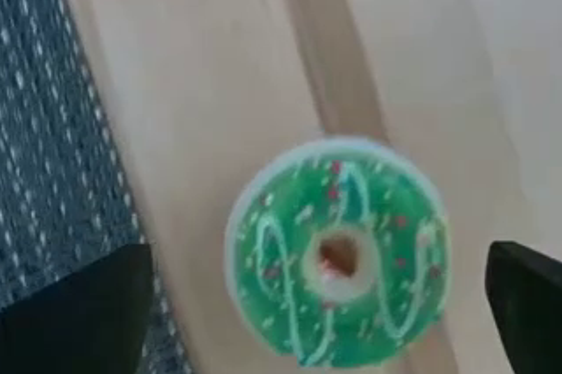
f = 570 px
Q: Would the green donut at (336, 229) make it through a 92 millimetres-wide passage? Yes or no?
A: Yes
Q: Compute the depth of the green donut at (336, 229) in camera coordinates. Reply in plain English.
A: The photo places the green donut at (336, 229) at a depth of 119 millimetres.
